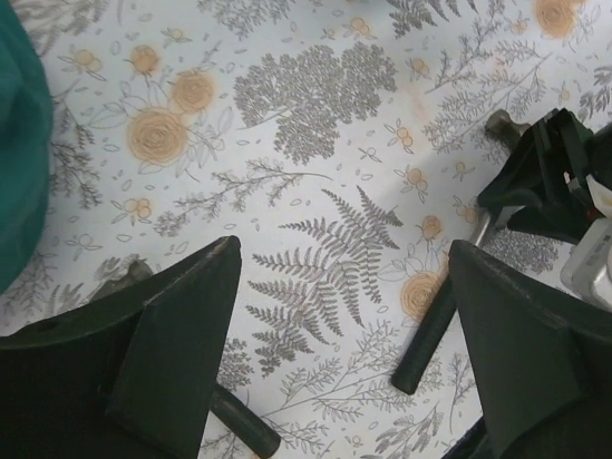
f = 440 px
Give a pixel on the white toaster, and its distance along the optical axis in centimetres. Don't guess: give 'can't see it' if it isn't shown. can't see it
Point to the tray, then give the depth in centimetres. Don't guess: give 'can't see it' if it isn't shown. can't see it
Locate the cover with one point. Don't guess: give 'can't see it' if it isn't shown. x=343, y=259
